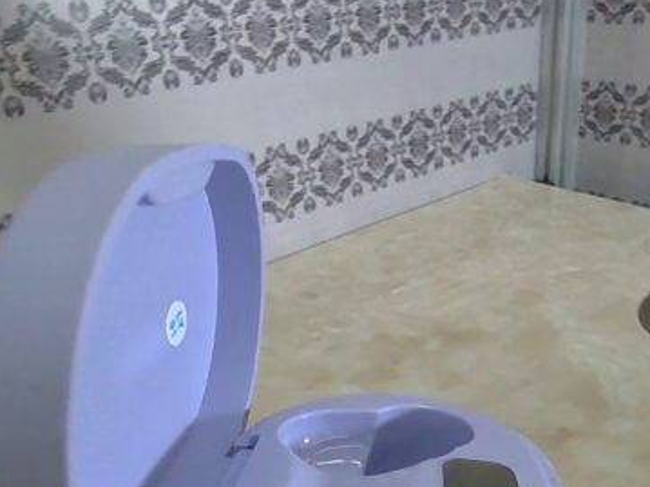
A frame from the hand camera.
Q1. Checking: how far is the spot at (542,442) from my camera right now?
A1. 39.3 cm.

Q2. What is the depth value of the spot at (448,419)?
A2. 9.5 cm.

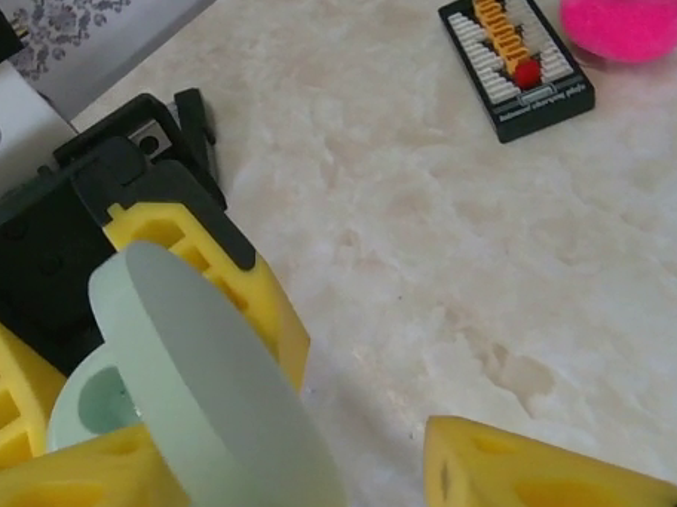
Q3. Checking: how far is the spot at (214,319) from my camera right now?
A3. 10.0 cm.

Q4. What is the depth value of the spot at (413,237)?
A4. 40.5 cm.

